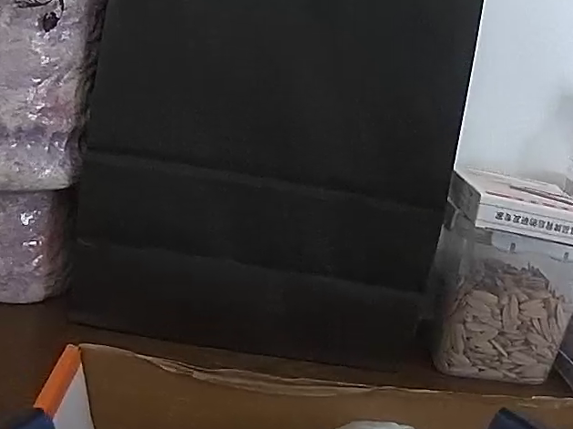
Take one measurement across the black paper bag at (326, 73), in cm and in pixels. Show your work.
Actual span ≈ 24.5 cm
Edge pixels: (104, 34), (464, 98)
Span in pixels = √((464 - 104)² + (98 - 34)²) = 366 px
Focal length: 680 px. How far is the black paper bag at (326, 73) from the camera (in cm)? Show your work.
Depth = focal length · actual span / span in pixels = 680 · 24.5 / 366 = 45.5 cm
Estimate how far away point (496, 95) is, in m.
0.546
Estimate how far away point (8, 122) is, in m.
0.433
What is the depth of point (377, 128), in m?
0.443
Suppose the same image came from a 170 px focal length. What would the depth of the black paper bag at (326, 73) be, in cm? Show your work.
Depth = focal length · actual span / span in pixels = 170 · 24.5 / 366 = 11.4 cm
